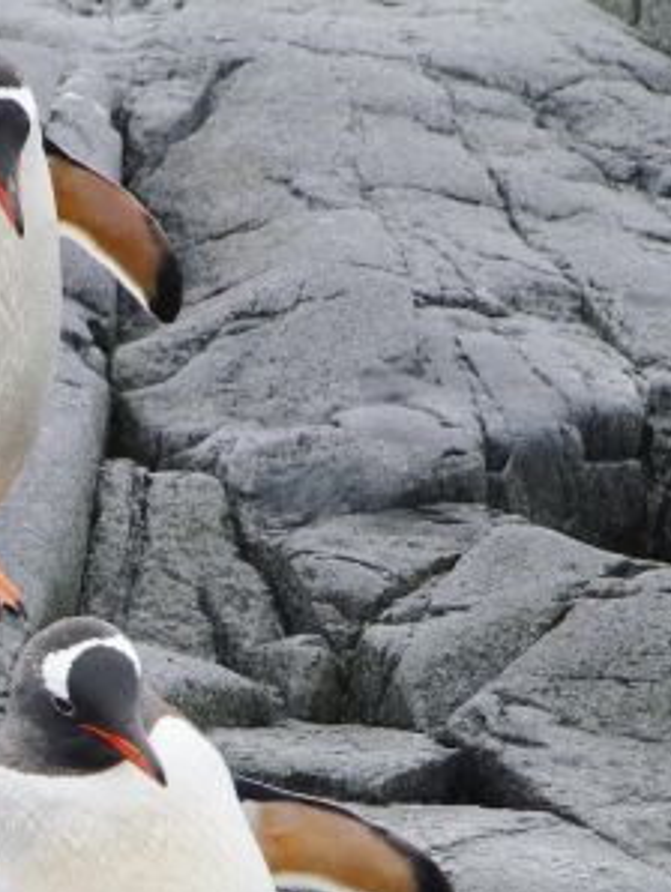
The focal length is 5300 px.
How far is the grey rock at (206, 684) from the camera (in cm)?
1322.7
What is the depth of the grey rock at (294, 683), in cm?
1393.0
